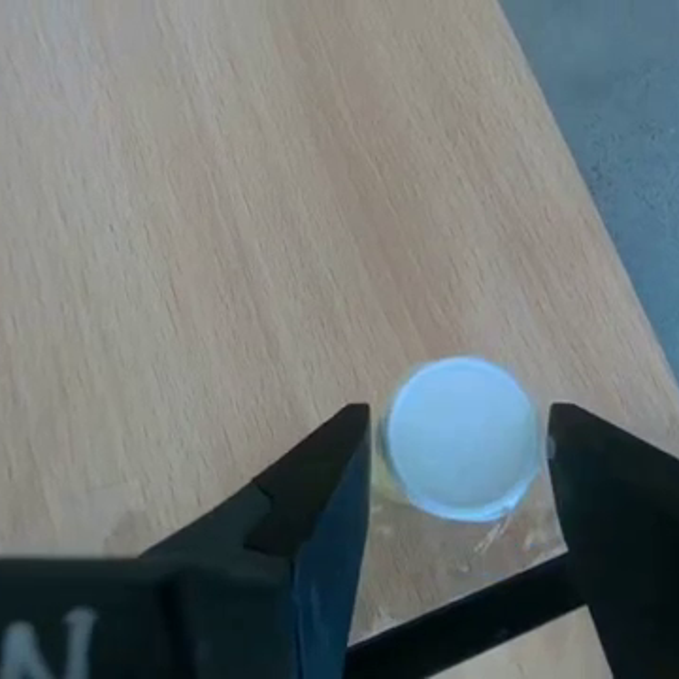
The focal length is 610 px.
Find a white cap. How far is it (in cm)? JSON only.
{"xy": [459, 427], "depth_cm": 10.1}
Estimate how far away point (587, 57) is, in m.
1.377
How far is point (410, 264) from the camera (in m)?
0.173
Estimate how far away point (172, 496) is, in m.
0.149
